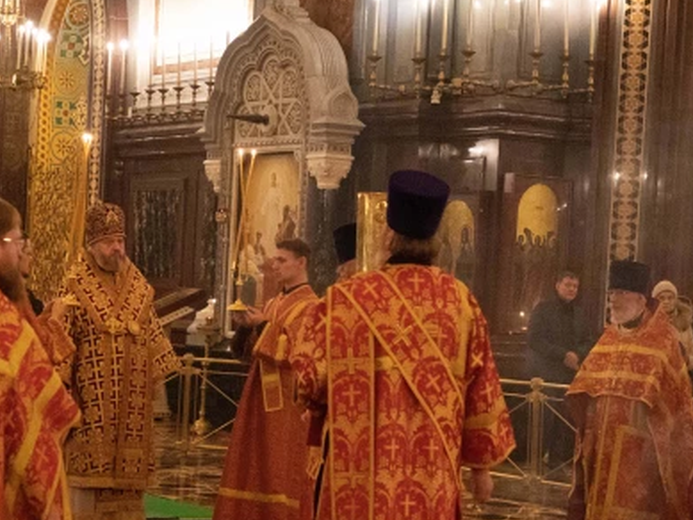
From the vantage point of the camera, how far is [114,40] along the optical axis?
19.0 m

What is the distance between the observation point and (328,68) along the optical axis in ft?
48.6

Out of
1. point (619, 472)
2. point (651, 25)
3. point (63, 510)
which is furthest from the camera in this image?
point (651, 25)

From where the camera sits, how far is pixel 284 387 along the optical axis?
8025mm

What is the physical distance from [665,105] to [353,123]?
8.38ft

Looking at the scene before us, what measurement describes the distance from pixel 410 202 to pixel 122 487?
3.63m

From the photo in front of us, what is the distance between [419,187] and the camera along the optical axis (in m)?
5.26

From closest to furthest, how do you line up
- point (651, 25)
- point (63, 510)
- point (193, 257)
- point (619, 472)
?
point (63, 510)
point (619, 472)
point (651, 25)
point (193, 257)

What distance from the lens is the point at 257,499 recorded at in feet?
26.7

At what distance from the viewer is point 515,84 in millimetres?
14110

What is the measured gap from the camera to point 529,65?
14.4 meters

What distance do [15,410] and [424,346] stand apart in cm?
136

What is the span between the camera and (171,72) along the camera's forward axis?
59.9 feet

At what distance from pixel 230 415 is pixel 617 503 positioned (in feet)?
22.9

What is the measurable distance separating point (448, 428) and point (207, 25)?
509 inches

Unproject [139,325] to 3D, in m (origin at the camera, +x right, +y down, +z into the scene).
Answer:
(-1.02, 0.32, 8.52)

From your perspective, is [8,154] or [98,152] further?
[98,152]

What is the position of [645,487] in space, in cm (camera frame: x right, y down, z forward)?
(143, 109, 836)

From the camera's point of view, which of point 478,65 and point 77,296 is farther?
point 478,65

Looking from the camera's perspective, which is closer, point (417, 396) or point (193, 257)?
point (417, 396)

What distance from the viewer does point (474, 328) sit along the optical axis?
5372 millimetres

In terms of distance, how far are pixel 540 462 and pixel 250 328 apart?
5.19 m

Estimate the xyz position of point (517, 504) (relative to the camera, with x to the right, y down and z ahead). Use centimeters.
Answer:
(113, 163, 1154)
